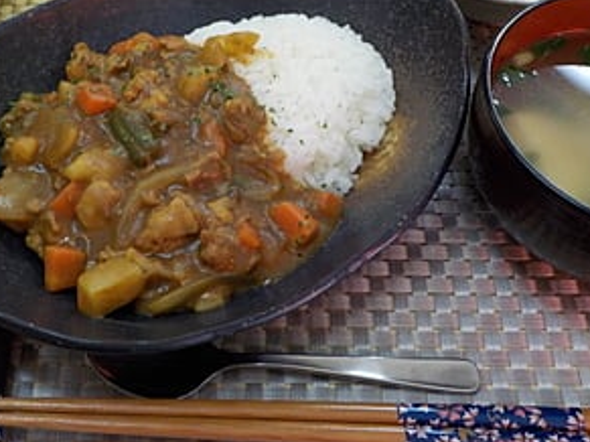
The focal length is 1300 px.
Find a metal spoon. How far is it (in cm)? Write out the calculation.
Position in the image: (217, 361)
Edge pixels: (88, 361), (477, 370)
Size in pixels = √((477 − 88)² + (370 − 361)²) = 389 px
True size ≈ 12.7 cm
Distance = focal length × true size / size in pixels = 1300 × 12.7 / 389 = 42.4 cm
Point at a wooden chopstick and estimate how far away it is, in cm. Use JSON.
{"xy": [280, 428], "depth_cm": 41.1}
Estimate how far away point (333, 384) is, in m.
0.43
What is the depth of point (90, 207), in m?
0.44
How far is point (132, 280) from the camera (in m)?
0.42
